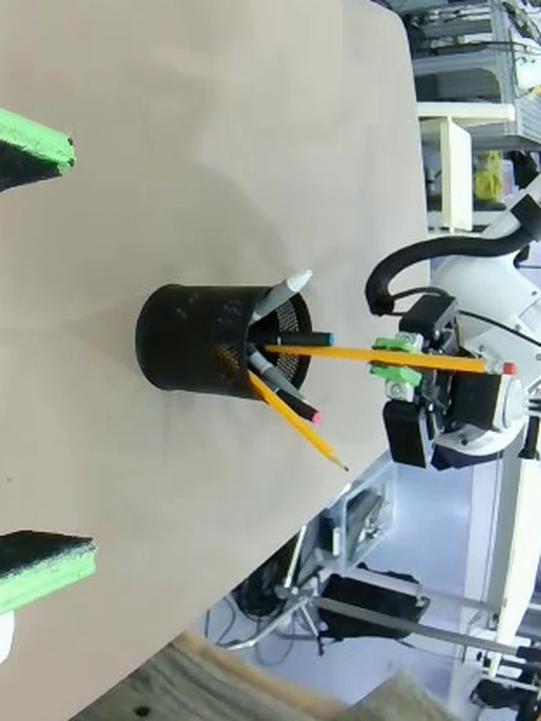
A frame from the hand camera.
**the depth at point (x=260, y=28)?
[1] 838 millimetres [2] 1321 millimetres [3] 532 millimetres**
[3]

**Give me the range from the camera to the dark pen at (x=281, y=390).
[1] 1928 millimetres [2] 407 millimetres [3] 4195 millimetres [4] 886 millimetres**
[2]

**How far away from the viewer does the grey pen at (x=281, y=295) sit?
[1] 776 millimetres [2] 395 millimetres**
[2]

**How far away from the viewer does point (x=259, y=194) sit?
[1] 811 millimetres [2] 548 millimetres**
[2]

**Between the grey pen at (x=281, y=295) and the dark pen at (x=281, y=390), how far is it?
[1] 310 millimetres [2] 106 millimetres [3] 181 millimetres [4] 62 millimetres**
[4]

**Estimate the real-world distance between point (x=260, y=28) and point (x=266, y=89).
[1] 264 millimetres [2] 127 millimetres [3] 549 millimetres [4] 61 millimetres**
[4]

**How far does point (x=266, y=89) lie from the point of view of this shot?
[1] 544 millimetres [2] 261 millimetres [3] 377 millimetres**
[1]

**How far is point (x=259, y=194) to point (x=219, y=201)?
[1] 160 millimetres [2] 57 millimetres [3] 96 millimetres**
[2]

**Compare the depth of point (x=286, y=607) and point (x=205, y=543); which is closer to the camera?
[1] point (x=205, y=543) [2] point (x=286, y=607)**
[1]

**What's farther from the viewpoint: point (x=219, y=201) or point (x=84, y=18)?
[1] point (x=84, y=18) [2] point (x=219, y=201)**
[2]

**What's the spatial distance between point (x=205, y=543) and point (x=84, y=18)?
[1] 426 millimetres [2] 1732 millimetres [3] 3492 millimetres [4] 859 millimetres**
[1]

